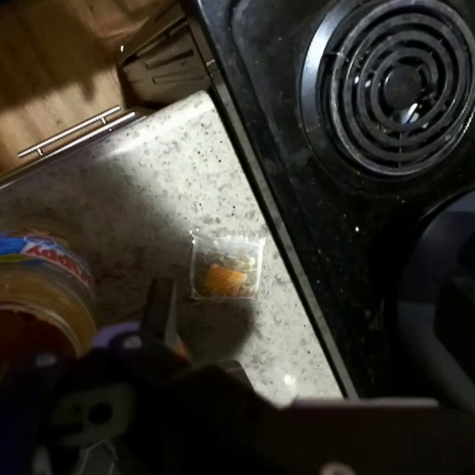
Moving rightward in the image from the small packet @ x=225, y=266, is the gripper heading toward or away from the Skippy jar?
a: away from
b: toward
a
Sliding the Skippy jar straight sideways in the image until it meets the small packet @ x=225, y=266, which direction would it travel: left or right?
a: right
b: left
a
To make the small packet @ x=225, y=266 as far from the camera as the Skippy jar, which way would the small packet @ x=225, y=266 need to move, toward the camera or away from the camera?
a: away from the camera
b: toward the camera
b
